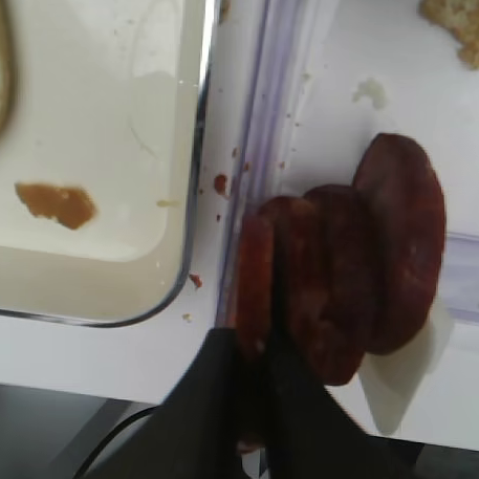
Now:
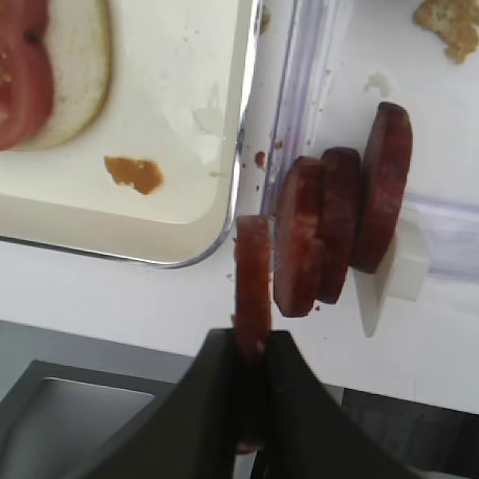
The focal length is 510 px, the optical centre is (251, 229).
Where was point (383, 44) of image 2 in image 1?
[379, 42]
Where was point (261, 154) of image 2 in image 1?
[222, 178]
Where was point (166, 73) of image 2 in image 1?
[90, 77]
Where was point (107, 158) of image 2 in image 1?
[19, 186]
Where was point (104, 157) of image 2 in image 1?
[15, 184]
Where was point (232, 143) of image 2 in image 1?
[185, 165]
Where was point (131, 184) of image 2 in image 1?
[54, 218]
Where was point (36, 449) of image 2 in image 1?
out of view
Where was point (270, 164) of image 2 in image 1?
[237, 193]
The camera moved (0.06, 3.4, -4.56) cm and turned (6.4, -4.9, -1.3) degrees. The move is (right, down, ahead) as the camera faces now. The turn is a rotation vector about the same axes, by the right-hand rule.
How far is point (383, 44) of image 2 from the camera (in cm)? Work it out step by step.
In image 1: (379, 42)
Lens distortion: small
Corrected for the turn = (379, 42) rotated by (-6.4, 4.9, 1.3) degrees = (425, 104)
Disparity in y = 104 - 44 = 60 px
Pixels from centre = 104 - 229 = -125 px
Depth = (focal length * move down - pixels from centre * move ahead) / disparity = (510 * 3.4 - (-125) * (-4.56)) / 60 = (1734 - 570) / 60 = 1164 / 60 = 19.4 cm
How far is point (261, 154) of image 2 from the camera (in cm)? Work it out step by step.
In image 1: (222, 178)
Lens distortion: small
Corrected for the turn = (222, 178) rotated by (-6.4, 4.9, 1.3) degrees = (266, 235)
Disparity in y = 235 - 154 = 81 px
Pixels from centre = 235 - 229 = 6 px
Depth = (focal length * move down - pixels from centre * move ahead) / disparity = (510 * 3.4 - 6 * (-4.56)) / 81 = (1734 - (-27.36)) / 81 = 1761.36 / 81 = 21.7 cm
